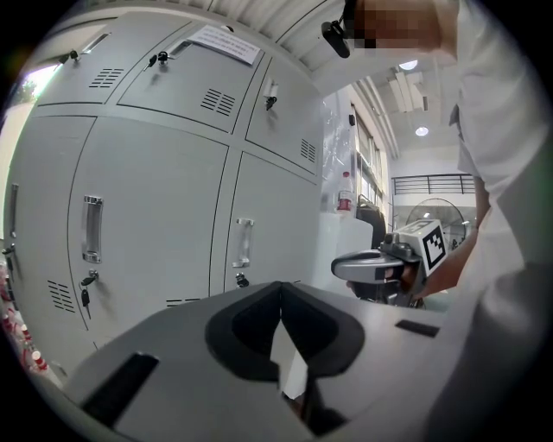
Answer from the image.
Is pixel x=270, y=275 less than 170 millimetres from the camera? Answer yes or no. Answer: no
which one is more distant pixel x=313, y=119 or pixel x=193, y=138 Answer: pixel x=313, y=119
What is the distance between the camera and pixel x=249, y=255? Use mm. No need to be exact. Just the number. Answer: 285
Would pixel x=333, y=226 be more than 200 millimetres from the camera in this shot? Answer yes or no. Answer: yes
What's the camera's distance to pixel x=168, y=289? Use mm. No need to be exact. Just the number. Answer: 182
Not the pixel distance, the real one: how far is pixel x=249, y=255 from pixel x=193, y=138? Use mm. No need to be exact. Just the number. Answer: 270
